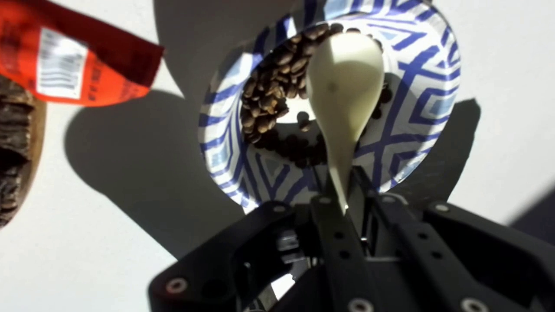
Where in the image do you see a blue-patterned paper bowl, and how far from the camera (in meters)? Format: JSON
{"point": [416, 108], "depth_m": 0.186}
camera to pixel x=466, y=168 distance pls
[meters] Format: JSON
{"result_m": 0.302}
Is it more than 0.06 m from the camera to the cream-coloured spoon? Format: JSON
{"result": true}
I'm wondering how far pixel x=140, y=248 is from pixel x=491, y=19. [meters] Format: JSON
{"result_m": 0.297}
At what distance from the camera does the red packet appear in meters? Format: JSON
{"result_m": 0.096}
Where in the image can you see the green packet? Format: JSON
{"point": null}
